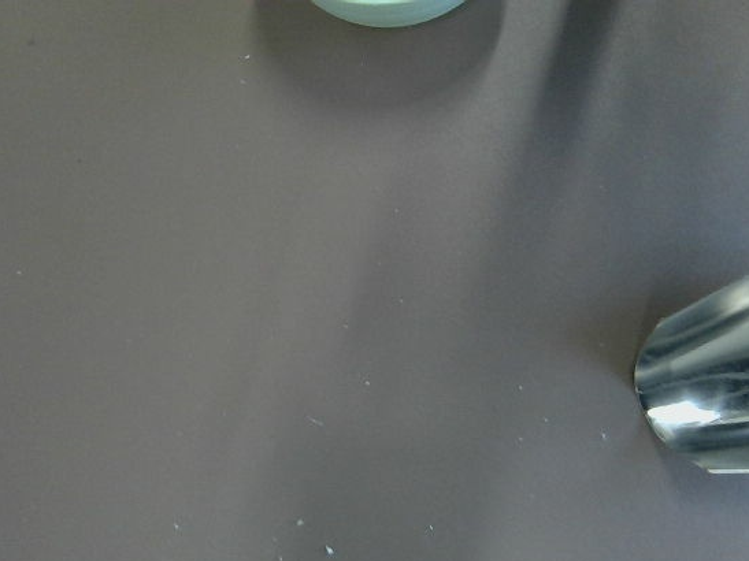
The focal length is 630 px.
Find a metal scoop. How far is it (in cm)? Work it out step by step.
Position in the image: (733, 385)
Edges: (720, 289), (720, 472)
Apparent span = 472 - 289 = 183 px
True span: about 8.2 cm
Distance from the camera = focal length * true span / apparent span = 630 * 8.2 / 183 = 28.2 cm
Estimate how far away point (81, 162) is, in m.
0.355
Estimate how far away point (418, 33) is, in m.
0.336
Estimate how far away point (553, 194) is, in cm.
31.6
